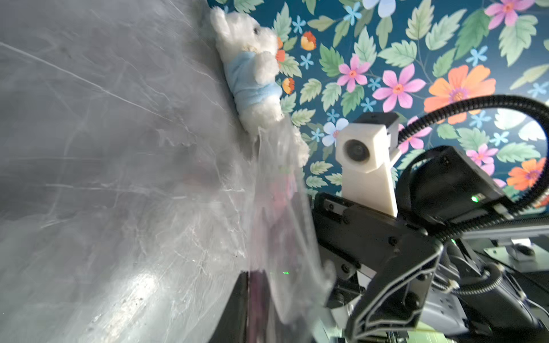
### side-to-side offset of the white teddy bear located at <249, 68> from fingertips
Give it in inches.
left: 1.1

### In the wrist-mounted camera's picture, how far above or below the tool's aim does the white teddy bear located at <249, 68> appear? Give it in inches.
up: 3.5

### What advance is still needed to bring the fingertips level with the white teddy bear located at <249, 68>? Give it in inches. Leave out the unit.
12.0

